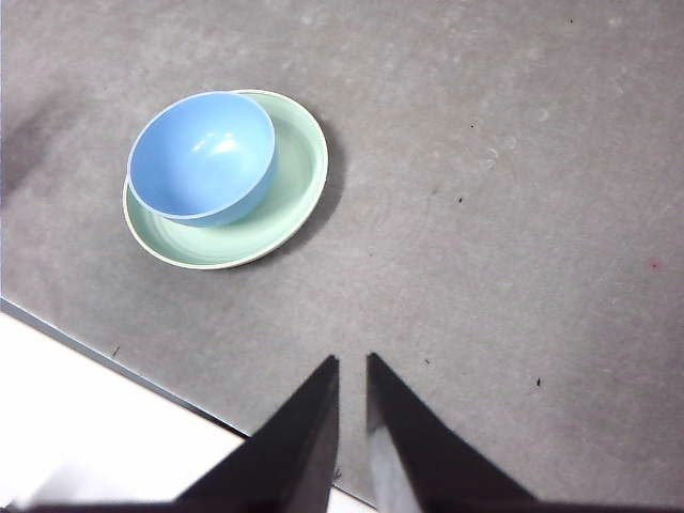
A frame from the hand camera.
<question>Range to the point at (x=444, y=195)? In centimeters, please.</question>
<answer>approximately 43.3 centimeters</answer>
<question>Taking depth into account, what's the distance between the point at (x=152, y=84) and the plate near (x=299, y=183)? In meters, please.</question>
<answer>approximately 0.240 meters</answer>
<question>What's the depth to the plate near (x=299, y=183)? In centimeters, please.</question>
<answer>approximately 45.2 centimeters</answer>
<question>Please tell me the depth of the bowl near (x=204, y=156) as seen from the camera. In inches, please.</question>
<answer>approximately 18.6 inches</answer>
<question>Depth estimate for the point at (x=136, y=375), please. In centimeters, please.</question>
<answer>approximately 40.9 centimeters</answer>
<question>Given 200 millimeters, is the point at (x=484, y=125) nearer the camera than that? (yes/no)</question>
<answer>no</answer>
